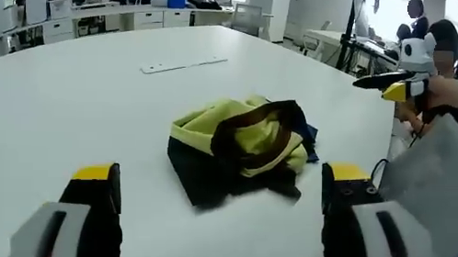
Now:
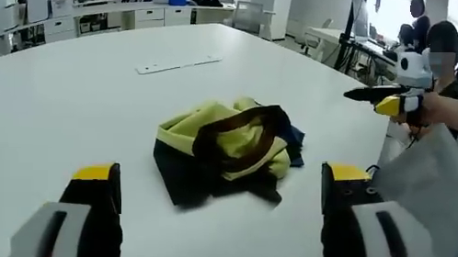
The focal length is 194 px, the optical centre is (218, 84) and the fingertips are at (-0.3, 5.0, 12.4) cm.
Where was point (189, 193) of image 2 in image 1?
[208, 192]
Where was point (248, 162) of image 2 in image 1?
[267, 158]
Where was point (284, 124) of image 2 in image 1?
[300, 119]
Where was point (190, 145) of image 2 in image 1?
[208, 142]
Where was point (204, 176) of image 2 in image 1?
[223, 173]
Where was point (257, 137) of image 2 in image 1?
[275, 132]
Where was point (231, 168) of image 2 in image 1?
[250, 164]
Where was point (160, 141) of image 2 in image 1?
[174, 139]
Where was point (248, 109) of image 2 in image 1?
[264, 105]
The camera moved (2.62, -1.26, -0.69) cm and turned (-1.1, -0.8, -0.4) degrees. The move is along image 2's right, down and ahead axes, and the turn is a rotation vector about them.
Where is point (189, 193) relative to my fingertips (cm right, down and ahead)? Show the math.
In image 1: (208, 192)
Lens distortion: too large to triangulate
Depth by eye ≈ 21.8 cm
Right of the camera ≈ -3.7 cm
Down from the camera ≈ 13.9 cm
From the fingertips = (right, down, depth) - fingertips = (-3.7, 13.9, 21.8) - (-0.3, 5.0, 12.4) = (-3.4, 8.9, 9.4) cm
Would the fingertips close on that exact spot? no
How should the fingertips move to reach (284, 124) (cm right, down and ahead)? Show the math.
In image 1: (300, 119)
Lens distortion: too large to triangulate
Depth by eye ≈ 28.5 cm
Right of the camera ≈ 10.2 cm
Down from the camera ≈ 6.2 cm
From the fingertips = (right, down, depth) - fingertips = (10.2, 6.2, 28.5) - (-0.3, 5.0, 12.4) = (10.5, 1.2, 16.1) cm
Would the fingertips close on that exact spot? no
